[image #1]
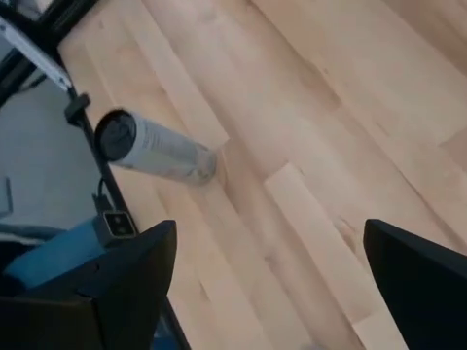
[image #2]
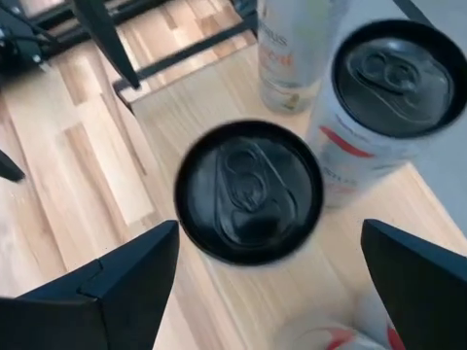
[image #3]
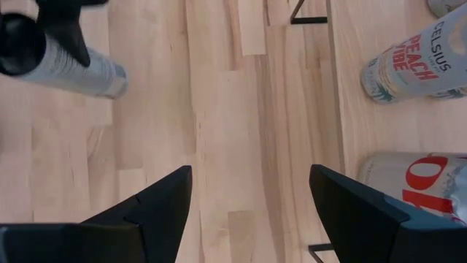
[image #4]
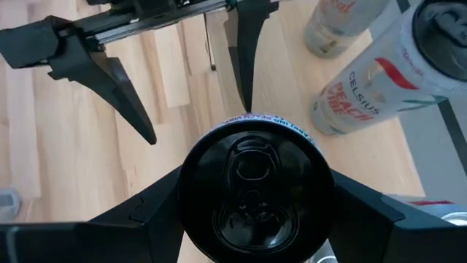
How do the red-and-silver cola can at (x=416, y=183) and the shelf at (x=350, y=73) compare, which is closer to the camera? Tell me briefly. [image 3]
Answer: It's the red-and-silver cola can.
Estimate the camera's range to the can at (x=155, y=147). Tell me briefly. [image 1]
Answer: About 32.3 centimetres from the camera.
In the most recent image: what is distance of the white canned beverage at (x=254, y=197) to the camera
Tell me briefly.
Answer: 8.5 centimetres from the camera.
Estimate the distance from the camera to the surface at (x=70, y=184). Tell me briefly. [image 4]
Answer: The camera is 39.6 centimetres from the surface at (x=70, y=184).
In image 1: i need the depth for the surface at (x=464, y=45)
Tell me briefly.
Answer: Roughly 32.7 centimetres from the viewpoint.
